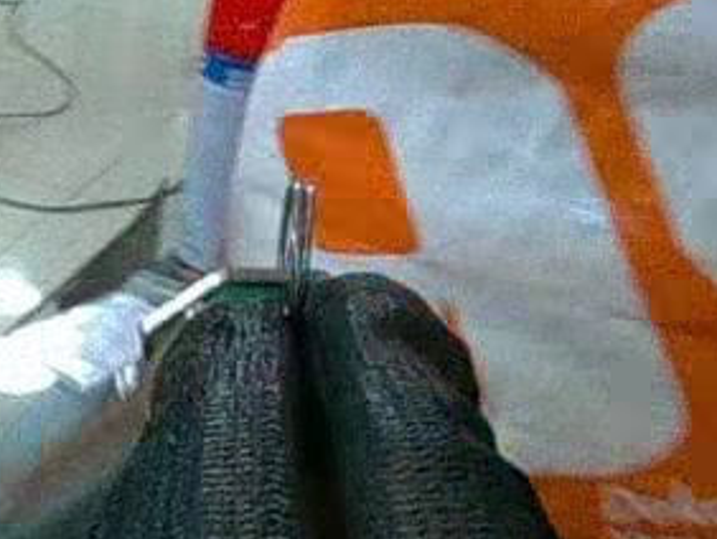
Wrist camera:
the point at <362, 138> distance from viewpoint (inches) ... 14.2
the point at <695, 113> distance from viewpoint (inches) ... 12.5
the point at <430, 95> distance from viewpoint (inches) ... 13.6
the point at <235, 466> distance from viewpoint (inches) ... 2.6
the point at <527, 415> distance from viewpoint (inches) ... 14.6
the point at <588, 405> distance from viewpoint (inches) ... 14.4
